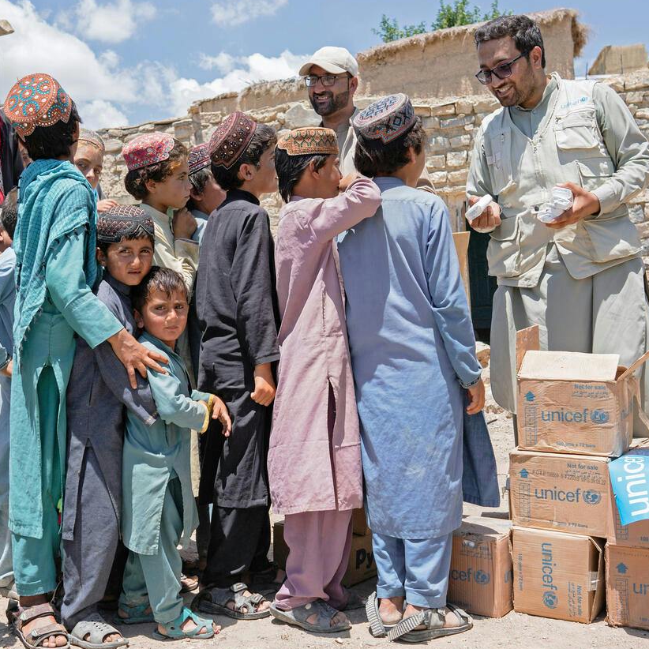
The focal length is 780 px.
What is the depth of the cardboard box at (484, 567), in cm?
294.5
